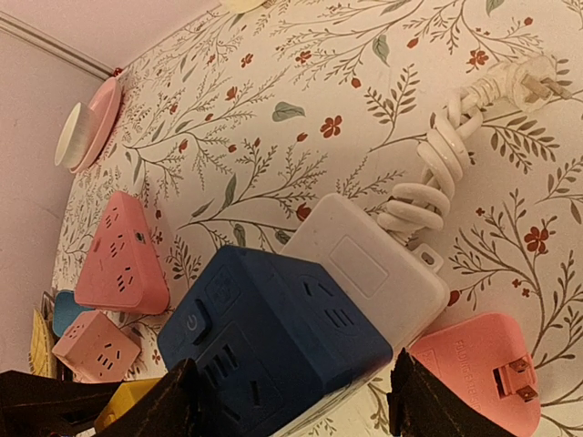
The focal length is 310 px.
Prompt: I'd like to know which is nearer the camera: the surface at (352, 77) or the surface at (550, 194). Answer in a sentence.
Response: For the surface at (352, 77) versus the surface at (550, 194), closer to the camera is the surface at (550, 194).

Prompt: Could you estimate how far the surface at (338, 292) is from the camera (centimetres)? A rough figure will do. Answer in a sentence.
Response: The camera is separated from the surface at (338, 292) by 11 cm.

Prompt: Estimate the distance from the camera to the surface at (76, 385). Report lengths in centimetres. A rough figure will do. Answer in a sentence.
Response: The range from the camera to the surface at (76, 385) is 11 cm.

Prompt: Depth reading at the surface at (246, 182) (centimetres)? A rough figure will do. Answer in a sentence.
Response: The surface at (246, 182) appears at a camera distance of 23 cm.

